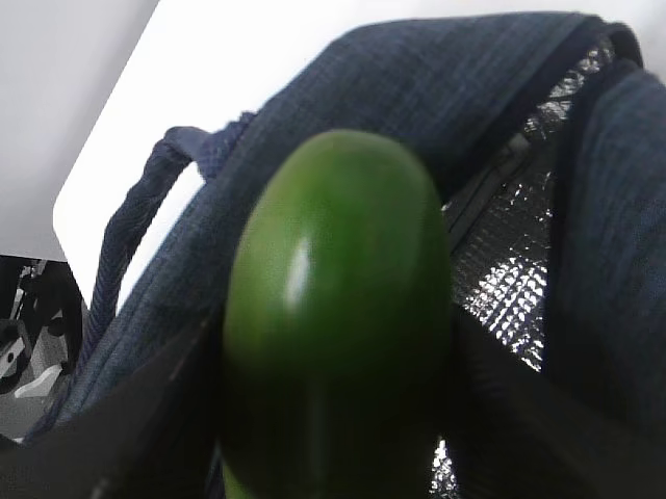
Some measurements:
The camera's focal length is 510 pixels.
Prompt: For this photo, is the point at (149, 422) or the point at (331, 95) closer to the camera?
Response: The point at (149, 422)

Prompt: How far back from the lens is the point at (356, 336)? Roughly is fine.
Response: 85 mm

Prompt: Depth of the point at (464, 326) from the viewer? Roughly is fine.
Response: 104 mm

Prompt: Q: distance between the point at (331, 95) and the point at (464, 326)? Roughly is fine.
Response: 56 mm

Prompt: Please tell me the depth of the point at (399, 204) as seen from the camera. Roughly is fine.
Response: 88 mm

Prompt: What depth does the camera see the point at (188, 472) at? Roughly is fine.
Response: 89 mm

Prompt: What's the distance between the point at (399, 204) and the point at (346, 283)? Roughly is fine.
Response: 17 mm

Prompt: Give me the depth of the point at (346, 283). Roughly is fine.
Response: 85 mm

